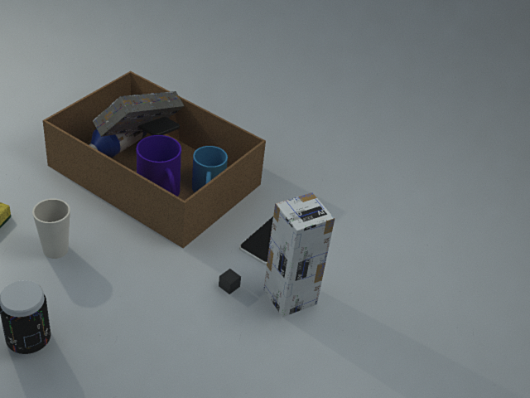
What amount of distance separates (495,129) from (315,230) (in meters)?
0.835

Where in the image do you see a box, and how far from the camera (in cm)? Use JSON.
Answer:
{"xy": [297, 253], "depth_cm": 133.6}

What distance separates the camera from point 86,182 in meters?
1.635

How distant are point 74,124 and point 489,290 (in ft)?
3.048

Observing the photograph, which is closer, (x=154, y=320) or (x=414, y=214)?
(x=154, y=320)

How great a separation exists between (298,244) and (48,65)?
3.229ft

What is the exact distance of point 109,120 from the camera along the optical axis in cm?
159.0

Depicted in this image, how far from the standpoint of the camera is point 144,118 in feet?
5.426

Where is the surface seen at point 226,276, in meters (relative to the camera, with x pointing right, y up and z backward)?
(-0.072, -0.144, -1.463)

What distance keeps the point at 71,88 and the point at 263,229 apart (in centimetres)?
65.7

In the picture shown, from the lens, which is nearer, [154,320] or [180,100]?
[154,320]

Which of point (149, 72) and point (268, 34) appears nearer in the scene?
point (149, 72)

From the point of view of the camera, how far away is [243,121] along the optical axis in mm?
1884

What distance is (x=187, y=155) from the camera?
69.37 inches

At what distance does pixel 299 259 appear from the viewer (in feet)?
4.433

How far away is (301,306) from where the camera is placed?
1.449 meters

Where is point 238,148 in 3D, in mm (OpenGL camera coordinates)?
(-58, 108, -1693)

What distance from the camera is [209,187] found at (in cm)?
152.4
